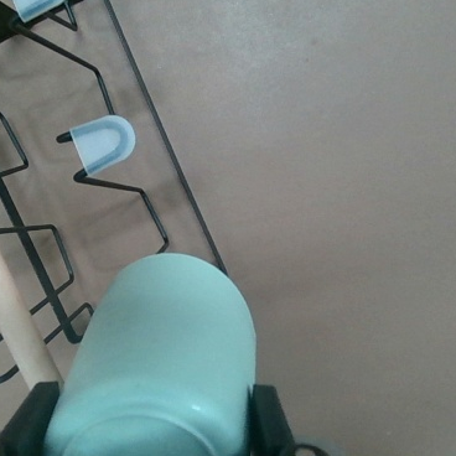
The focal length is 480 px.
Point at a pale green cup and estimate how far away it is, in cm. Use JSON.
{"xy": [146, 441], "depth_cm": 12.4}
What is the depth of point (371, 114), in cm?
32.5
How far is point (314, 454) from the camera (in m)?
0.11
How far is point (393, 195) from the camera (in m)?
0.33
